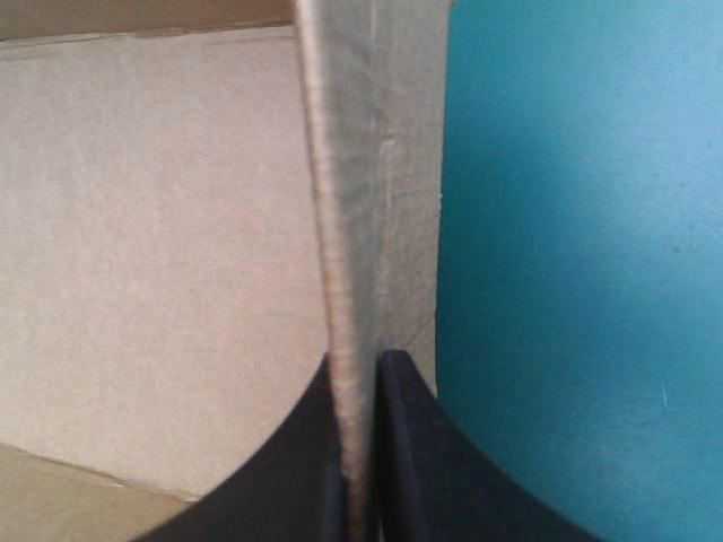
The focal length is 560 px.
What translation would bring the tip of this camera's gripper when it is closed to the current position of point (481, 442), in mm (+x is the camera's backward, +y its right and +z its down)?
(-123, 52, 54)

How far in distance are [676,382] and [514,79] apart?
13.4 centimetres

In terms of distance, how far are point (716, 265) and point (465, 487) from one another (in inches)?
6.97

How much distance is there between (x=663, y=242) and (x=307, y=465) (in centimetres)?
18.4

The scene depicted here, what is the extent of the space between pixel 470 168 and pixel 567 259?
56 millimetres

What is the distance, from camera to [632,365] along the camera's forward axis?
217 millimetres

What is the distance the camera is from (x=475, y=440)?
9.69 inches

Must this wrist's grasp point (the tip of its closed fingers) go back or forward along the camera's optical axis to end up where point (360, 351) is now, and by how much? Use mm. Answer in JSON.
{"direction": "back", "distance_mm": 28}

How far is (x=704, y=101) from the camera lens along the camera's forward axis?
0.203 m

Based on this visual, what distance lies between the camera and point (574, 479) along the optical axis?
0.228 meters

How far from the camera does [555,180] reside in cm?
22.9

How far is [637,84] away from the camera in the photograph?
213 mm

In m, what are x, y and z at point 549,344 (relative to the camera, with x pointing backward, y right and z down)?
(-0.232, 0.078, 0.041)

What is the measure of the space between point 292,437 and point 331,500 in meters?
0.018

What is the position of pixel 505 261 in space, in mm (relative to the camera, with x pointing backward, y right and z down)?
(-239, 62, 7)

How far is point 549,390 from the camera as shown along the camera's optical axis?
0.762 feet

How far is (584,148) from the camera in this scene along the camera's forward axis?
223mm

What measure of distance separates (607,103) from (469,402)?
0.137 m

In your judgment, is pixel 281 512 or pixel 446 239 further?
pixel 446 239

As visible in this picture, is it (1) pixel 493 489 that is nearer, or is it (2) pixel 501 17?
(1) pixel 493 489

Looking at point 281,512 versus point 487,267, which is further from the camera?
point 487,267

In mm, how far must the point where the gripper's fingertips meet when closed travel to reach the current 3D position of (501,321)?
133

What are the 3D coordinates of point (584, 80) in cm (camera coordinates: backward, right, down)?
(-22.2, 8.8, -6.5)

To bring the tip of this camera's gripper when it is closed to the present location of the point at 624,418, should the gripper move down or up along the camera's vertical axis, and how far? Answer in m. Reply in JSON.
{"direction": "down", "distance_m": 0.035}

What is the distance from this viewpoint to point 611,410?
22.1 centimetres
